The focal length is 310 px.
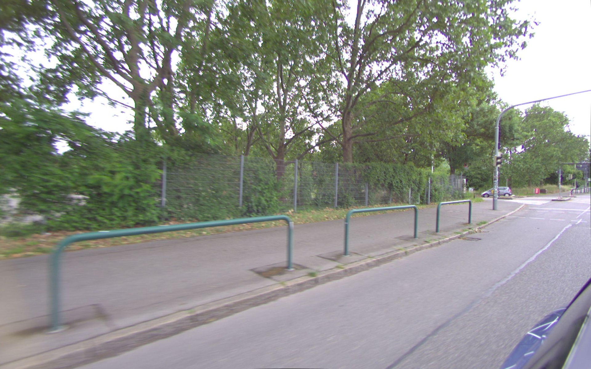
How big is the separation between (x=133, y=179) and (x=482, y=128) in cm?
2767

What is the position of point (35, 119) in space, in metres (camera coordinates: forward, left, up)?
(6.11, 5.11, 1.19)

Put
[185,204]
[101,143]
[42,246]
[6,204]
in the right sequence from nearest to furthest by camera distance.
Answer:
1. [42,246]
2. [6,204]
3. [101,143]
4. [185,204]

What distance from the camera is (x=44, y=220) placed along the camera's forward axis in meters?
6.54

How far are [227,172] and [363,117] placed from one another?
34.8 feet

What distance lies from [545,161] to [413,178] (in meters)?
47.8

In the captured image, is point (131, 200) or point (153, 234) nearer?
point (153, 234)

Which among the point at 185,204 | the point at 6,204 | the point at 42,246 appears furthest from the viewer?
the point at 185,204

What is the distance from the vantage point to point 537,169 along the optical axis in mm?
50089

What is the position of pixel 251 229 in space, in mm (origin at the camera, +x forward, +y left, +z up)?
(8204, 1065, -1253)

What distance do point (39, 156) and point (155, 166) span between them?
2.55 metres

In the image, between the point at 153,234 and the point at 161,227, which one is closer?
the point at 153,234

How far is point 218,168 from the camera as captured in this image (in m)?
9.53

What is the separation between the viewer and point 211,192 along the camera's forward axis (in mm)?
9236

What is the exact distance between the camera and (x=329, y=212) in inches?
452

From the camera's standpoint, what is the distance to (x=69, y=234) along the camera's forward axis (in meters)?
6.68

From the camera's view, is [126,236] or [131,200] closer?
[126,236]

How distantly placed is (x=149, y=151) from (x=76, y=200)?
1.96 m

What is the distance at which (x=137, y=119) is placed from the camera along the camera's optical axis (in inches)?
347

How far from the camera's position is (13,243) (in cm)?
553

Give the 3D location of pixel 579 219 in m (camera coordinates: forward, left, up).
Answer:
(12.62, -11.87, -1.53)

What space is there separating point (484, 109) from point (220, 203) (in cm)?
2257

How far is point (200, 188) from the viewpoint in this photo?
29.4 ft
